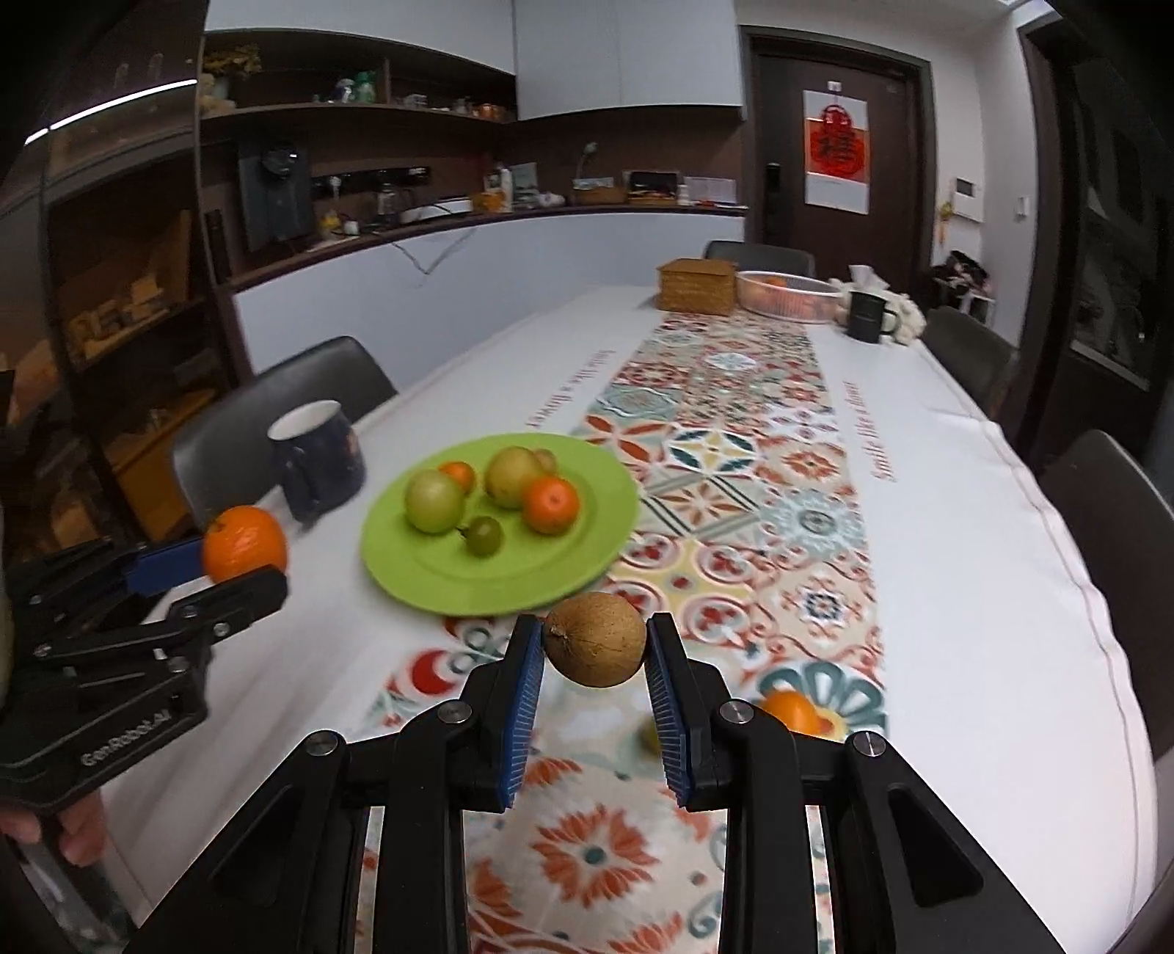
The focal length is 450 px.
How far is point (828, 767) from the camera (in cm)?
6.1
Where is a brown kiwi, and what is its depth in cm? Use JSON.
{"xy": [596, 639], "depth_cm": 10.6}
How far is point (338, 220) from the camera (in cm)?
112.0
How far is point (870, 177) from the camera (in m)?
1.511
